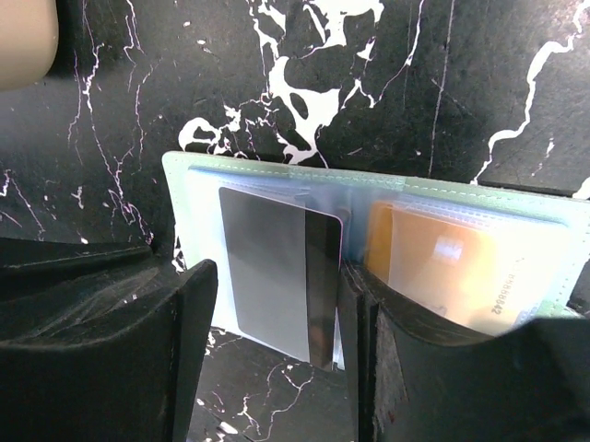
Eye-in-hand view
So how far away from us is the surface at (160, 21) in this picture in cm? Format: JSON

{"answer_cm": 13.3}

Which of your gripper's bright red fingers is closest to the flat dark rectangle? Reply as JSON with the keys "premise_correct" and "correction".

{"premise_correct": false, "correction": "The gripper fingers are black, not bright red."}

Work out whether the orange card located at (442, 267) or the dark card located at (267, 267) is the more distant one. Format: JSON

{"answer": "dark card"}

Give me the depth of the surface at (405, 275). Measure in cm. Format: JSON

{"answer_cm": 13.2}

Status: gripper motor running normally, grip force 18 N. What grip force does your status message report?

The reported grip force is 18 N.

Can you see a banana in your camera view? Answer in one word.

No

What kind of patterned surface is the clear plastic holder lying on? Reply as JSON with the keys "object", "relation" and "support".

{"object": "clear plastic holder", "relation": "on", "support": "black surface with white marble-like veins"}

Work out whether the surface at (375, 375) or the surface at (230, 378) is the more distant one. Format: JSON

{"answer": "surface at (230, 378)"}

